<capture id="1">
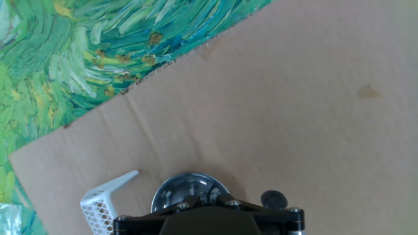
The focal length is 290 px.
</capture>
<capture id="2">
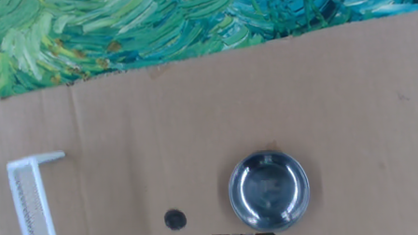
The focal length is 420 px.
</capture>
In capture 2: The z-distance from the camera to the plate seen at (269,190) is 0.407 metres.
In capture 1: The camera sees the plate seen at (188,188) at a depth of 0.266 metres.
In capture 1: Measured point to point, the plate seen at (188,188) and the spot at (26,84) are 0.204 metres apart.
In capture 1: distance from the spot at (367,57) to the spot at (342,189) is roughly 0.113 metres
